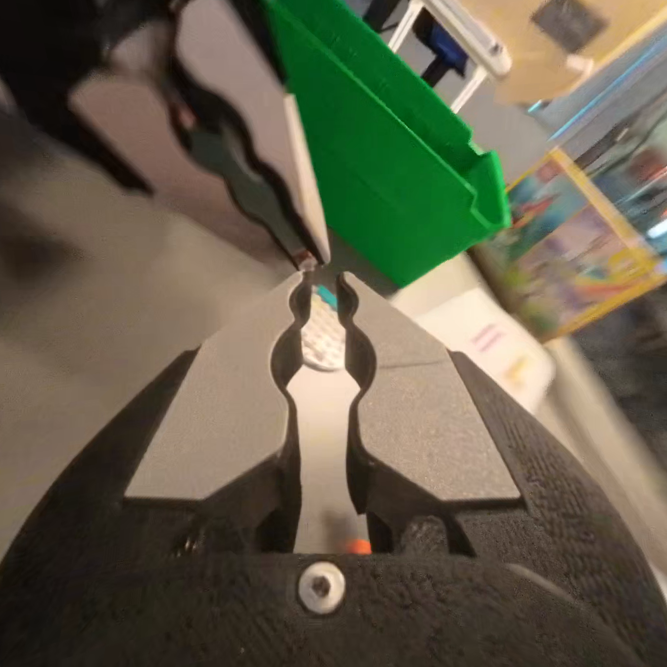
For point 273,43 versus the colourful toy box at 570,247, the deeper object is the colourful toy box at 570,247.
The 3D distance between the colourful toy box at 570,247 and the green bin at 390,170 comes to 0.29 meters.
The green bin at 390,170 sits 0.28 meters from the camera.
